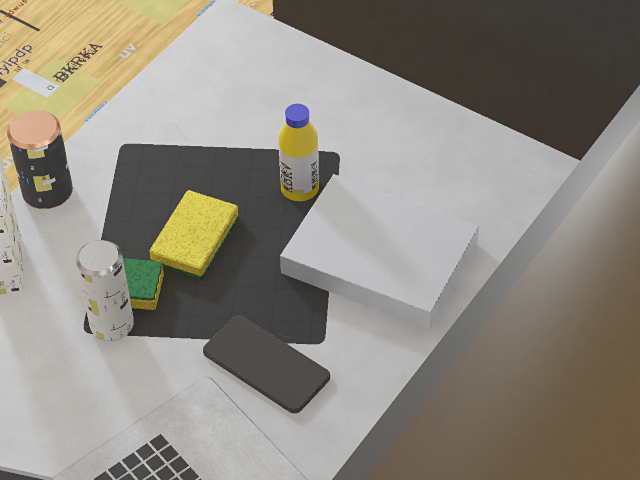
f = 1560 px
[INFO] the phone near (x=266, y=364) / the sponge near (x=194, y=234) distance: 0.21 m
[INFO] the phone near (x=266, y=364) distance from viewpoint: 1.84 m
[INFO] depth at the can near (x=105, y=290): 1.79 m
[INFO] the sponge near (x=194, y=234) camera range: 1.95 m
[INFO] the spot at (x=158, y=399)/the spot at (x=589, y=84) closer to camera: the spot at (x=158, y=399)
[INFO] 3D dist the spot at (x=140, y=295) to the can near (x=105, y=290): 0.10 m
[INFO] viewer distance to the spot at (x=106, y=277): 1.78 m
